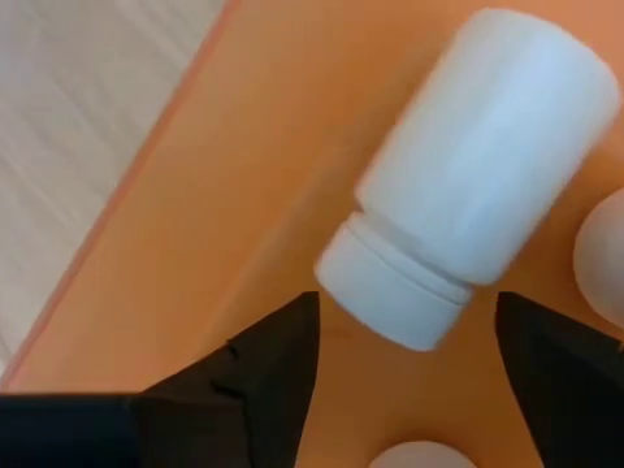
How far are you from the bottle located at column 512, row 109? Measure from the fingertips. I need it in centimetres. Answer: 5.4
